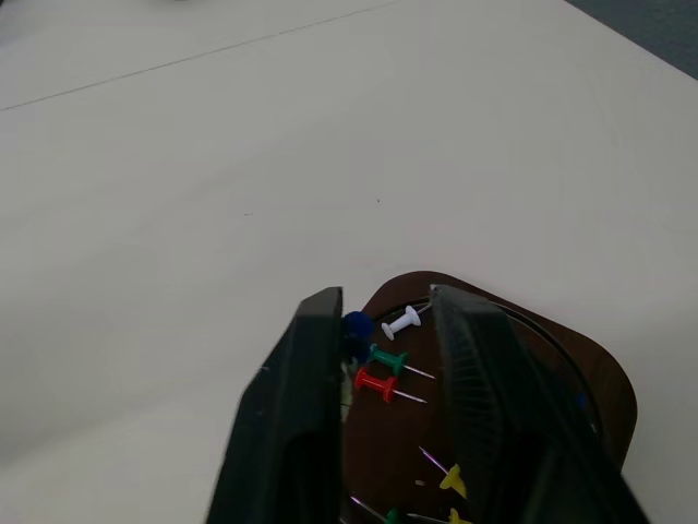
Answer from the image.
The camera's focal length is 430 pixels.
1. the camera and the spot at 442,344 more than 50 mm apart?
Yes
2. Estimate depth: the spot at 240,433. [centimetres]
Maybe 6.4 cm.
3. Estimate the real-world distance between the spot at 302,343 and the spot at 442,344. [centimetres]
Roughly 3.4 cm.
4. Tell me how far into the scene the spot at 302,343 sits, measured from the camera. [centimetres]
The camera is 7.4 cm from the spot at 302,343.
